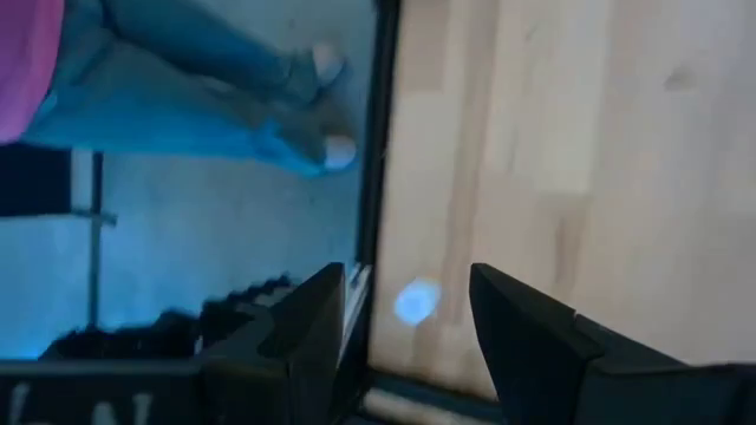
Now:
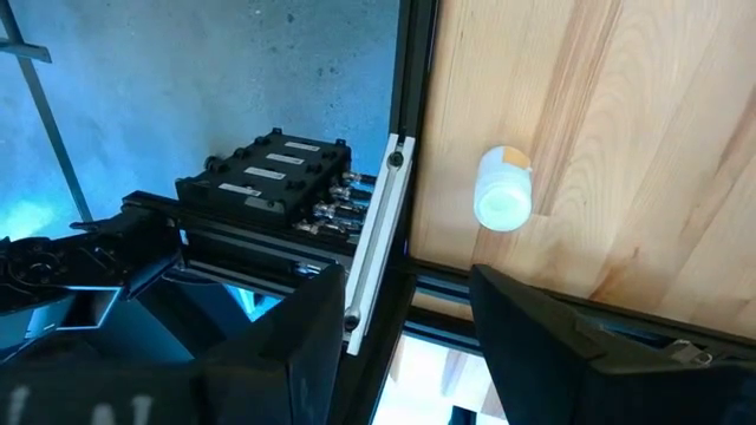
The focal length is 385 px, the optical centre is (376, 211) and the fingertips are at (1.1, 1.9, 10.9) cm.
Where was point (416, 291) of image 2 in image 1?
[370, 393]
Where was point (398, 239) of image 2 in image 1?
[356, 345]
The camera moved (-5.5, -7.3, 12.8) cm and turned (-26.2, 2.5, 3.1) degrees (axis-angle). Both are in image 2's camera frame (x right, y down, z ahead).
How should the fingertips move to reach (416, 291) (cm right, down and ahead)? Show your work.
Same point in image 1: (370, 393)
Lens distortion: small
Corrected for the turn = (370, 393) rotated by (26.2, -2.5, -3.1) degrees = (359, 206)
Disparity in y = 206 − 291 = -85 px
Pixels from centre = 206 − 211 = -5 px
Depth = (focal length × move down − pixels from centre × move ahead) / disparity = (385 × (-7.3) − (-5) × 12.8) / (-85) = (-2810.5 − (-64)) / (-85) = -2746.5 / (-85) = 32.3 cm
Right of the camera = (x − centre x) × depth / focal length = (416 − 376) × 32.3 / 385 = 3.4 cm
Down from the camera = (y − centre y) × depth / focal length = (291 − 211) × 32.3 / 385 = 6.7 cm
From the fingertips = (right, down, depth) − fingertips = (3.4, 6.7, 32.3) − (1.1, 1.9, 10.9) = (2.3, 4.8, 21.4) cm
Between the fingers? no
